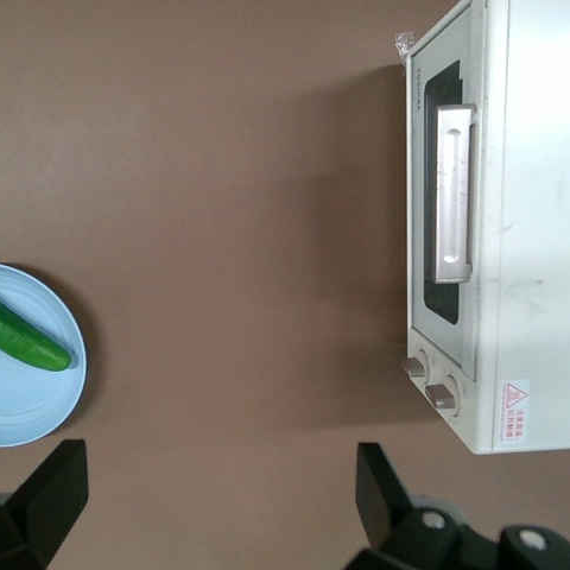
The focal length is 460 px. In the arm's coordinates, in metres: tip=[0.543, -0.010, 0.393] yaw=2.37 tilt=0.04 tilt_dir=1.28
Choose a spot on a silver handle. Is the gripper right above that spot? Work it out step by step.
Silver handle: at (453, 118)
Spot straight below the gripper: (246, 275)
Error right in the image ≈ 0.159 m
Error up in the image ≈ 0.141 m
Image right, in the arm's axes = (cos(yaw), sin(yaw)) = (cos(2.37), sin(2.37)) = (-0.717, 0.697)
Image up, in the arm's axes = (-sin(yaw), cos(yaw)) = (-0.697, -0.717)
Move = error right × image right + error up × image up = 0.159 × (-0.717, 0.697) + 0.141 × (-0.697, -0.717) = (-0.212, 0.010) m
Goal = tip + move = (0.543, -0.010) + (-0.212, 0.010) = (0.331, 0.000) m
Distance to move = √((-0.212)² + 0.010²) = 0.212 m
Lined up (within 0.02 m)? 0.212 ≥ 0.02, so no
